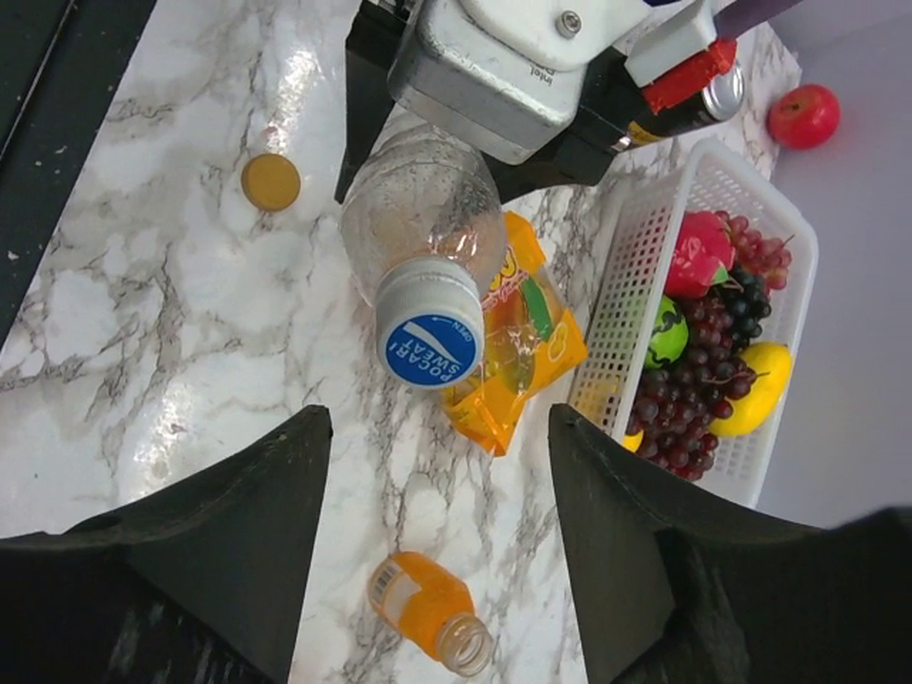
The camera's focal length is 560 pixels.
How far in front of the tool tip does the bottle at pixel (422,602) sit along the approach axis, ignoring sideways offset?
about 4.4cm
Tell me whether the bottle at pixel (422,602) is left or right of the end effector.
left
How far ahead of your fingertips is the white cap at pixel (429,305), counting only the way the gripper faces?
about 1.7cm
